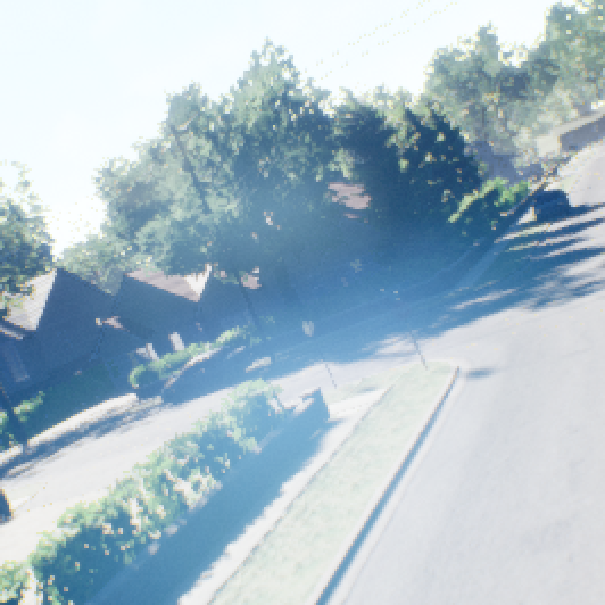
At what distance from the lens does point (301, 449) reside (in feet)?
57.2

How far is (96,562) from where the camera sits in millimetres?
11993

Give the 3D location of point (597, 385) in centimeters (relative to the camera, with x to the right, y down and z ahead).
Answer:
(540, 153, 1374)

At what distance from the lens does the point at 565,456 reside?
11.3 m

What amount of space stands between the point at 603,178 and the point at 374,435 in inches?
1929

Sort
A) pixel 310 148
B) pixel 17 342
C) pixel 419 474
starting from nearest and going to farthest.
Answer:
pixel 419 474 < pixel 310 148 < pixel 17 342

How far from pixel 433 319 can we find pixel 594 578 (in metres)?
20.2

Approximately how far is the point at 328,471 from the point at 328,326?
70.1ft

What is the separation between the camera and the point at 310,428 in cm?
1830

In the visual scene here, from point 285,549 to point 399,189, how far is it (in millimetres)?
26801

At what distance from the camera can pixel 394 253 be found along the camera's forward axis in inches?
1428

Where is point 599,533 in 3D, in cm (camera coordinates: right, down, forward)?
(349, 273, 884)

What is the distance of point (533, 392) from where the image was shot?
1486cm

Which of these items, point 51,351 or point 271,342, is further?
point 51,351

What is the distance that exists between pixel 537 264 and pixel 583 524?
2216cm

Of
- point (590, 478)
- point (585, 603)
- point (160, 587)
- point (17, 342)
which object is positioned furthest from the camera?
point (17, 342)

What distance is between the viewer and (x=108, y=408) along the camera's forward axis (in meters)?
46.3

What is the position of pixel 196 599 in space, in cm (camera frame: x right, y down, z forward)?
(-169, 467, 1147)

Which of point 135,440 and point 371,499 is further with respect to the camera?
point 135,440

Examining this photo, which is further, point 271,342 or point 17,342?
point 17,342

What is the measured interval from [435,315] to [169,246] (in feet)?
47.2

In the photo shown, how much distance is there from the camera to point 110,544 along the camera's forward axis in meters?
12.4

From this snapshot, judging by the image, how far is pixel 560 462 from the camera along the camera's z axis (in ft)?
36.6
